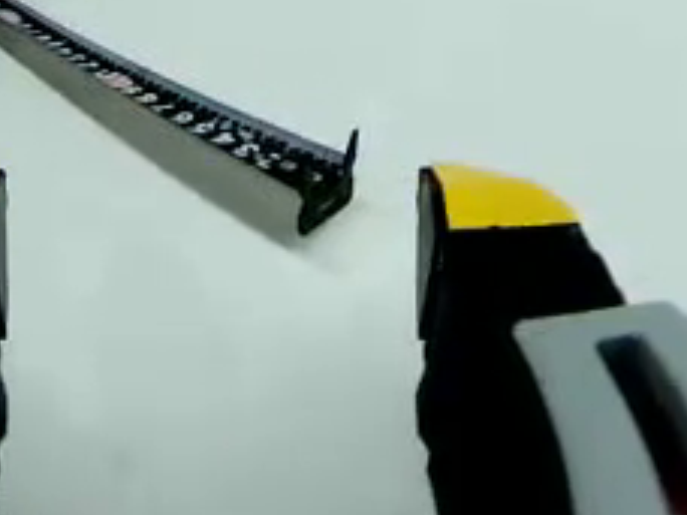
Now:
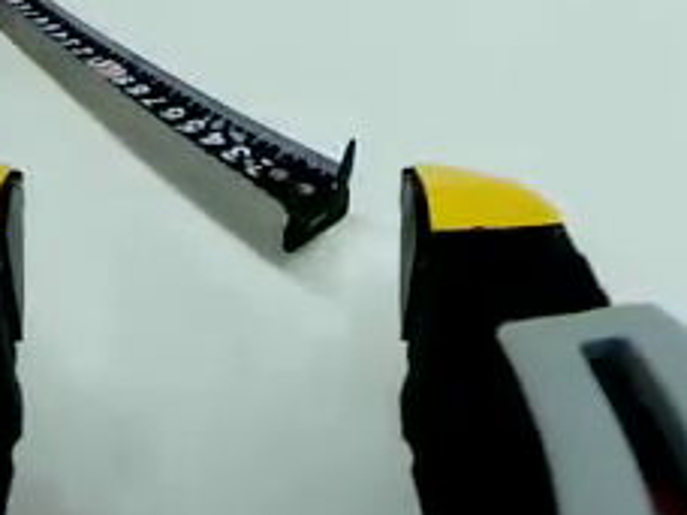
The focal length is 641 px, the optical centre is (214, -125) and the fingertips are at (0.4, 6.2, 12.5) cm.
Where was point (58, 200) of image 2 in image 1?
[73, 203]
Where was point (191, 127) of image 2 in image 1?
[201, 129]
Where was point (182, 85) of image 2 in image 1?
[188, 92]
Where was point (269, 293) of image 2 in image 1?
[278, 289]
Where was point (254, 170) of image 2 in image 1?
[264, 163]
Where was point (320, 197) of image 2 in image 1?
[327, 185]
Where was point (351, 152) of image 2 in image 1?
[354, 142]
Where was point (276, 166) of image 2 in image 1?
[284, 159]
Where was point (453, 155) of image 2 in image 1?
[467, 154]
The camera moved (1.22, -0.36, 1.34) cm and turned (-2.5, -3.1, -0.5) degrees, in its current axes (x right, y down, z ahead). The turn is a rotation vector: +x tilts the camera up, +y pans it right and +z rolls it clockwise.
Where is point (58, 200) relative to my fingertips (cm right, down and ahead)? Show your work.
In image 1: (73, 203)
Lens distortion: significant, but it mostly cancels in the depth
Without the rotation = (73, 203) rotated by (2.5, 3.1, 0.5) degrees = (109, 164)
Disparity in x = 109 - 58 = 51 px
Pixels from centre = 109 - 214 = -105 px
Depth = (focal length * move right - pixels from centre * move ahead) / disparity = (641 * 1.22 - (-105) * 1.34) / 51 = (782.02 - (-140.7)) / 51 = 922.72 / 51 = 18.1 cm
Right of the camera ~ -5.0 cm
Down from the camera ~ 10.3 cm
Offset = (right, down, depth) - fingertips = (-5.0, 10.3, 18.1) - (0.4, 6.2, 12.5) = (-5.4, 4.1, 5.6) cm
Between the fingers? no
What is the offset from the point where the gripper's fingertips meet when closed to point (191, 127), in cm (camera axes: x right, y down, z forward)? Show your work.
In image 1: (201, 129)
Lens distortion: significant, but it mostly cancels in the depth
Without the rotation = (201, 129) rotated by (2.5, 3.1, 0.5) degrees = (234, 97)
Disparity in x = 234 - 191 = 43 px
Pixels from centre = 234 - 214 = 20 px
Depth = (focal length * move right - pixels from centre * move ahead) / disparity = (641 * 1.22 - 20 * 1.34) / 43 = (782.02 - 26.8) / 43 = 755.22 / 43 = 17.6 cm
Right of the camera ~ -0.7 cm
Down from the camera ~ 7.3 cm
Offset = (right, down, depth) - fingertips = (-0.7, 7.3, 17.6) - (0.4, 6.2, 12.5) = (-1.1, 1.1, 5.1) cm
Between the fingers? no
